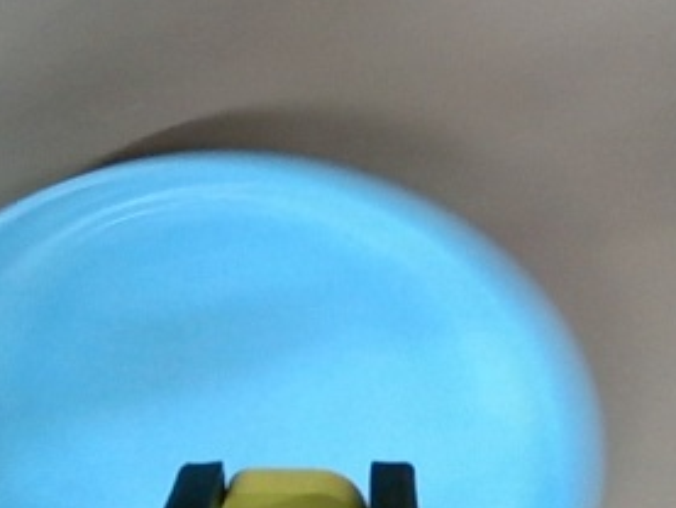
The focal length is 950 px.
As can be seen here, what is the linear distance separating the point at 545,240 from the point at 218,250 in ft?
0.296

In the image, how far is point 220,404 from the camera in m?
0.284

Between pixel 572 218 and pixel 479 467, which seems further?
pixel 479 467

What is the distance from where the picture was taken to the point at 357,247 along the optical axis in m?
0.253

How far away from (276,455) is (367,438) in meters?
0.028

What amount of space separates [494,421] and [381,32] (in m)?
0.117

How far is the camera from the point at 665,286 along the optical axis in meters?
0.269

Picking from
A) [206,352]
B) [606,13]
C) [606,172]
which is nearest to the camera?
[606,13]

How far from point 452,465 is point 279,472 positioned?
0.139 metres

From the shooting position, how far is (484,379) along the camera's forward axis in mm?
271

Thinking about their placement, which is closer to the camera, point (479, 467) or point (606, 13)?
point (606, 13)

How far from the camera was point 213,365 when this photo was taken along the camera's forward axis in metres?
0.278

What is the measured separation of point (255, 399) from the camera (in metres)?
0.283

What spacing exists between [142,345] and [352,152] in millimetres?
83

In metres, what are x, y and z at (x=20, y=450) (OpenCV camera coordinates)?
(-0.094, 0.058, 0.290)

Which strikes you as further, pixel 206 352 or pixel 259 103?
pixel 206 352

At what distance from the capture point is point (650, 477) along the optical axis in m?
0.301

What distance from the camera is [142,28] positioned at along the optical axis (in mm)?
238

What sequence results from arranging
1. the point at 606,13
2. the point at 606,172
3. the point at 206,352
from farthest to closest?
the point at 206,352, the point at 606,172, the point at 606,13

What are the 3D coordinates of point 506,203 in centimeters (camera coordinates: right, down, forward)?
(4.6, -1.4, 25.9)

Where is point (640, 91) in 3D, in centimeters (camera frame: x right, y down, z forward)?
(7.9, -4.2, 24.3)

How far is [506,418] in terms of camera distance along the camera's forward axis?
27.6cm

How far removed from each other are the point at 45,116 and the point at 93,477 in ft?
0.374
